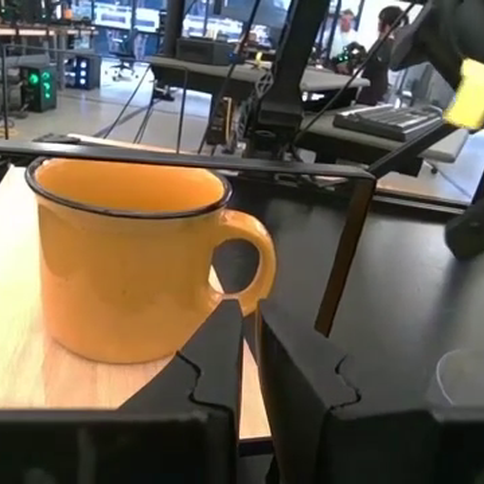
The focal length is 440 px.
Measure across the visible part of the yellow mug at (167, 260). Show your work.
Real size ≈ 12.7 cm
Endpoints: (41, 260), (274, 260)
Size in pixels = 274 − 41 = 233 px
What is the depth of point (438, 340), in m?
0.378
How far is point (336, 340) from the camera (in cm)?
36.0
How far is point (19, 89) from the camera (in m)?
3.707
